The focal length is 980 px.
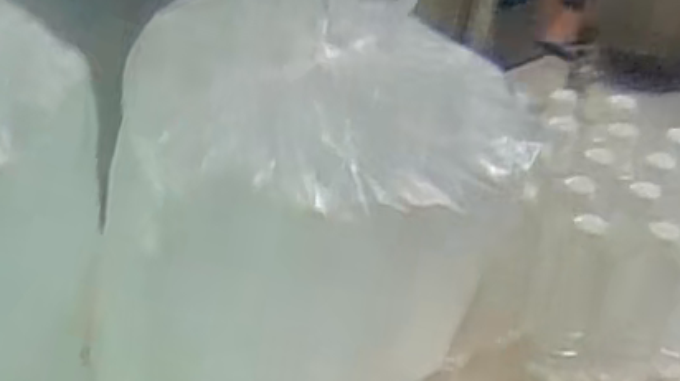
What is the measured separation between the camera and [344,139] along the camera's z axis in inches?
21.39

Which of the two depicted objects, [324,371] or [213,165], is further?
[324,371]

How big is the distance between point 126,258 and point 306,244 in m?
0.10

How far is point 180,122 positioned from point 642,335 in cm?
52.8

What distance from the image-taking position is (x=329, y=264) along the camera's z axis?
0.56 meters

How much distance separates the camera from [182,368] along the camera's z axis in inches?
23.04

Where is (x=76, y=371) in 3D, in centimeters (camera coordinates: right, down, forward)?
(-16.5, 11.4, 60.1)

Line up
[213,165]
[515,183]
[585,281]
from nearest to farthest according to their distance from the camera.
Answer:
[213,165] < [515,183] < [585,281]

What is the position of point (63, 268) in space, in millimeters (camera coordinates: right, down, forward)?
(-163, 46, 567)

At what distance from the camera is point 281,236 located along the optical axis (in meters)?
0.53

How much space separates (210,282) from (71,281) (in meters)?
0.09

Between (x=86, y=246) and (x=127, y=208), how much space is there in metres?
0.05

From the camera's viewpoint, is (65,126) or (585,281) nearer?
(65,126)

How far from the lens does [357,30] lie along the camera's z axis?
59.6 cm

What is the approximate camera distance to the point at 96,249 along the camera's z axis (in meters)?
0.57

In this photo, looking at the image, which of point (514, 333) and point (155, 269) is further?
point (514, 333)

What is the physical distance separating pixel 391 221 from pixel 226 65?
13.2 cm

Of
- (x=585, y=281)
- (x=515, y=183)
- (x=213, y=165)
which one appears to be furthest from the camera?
(x=585, y=281)

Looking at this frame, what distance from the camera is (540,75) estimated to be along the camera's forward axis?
138.3 centimetres

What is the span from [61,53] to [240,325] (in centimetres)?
21.5

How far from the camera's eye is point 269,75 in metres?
0.56

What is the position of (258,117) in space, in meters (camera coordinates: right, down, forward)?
(-0.045, -0.040, 0.541)

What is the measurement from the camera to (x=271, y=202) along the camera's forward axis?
20.32 inches
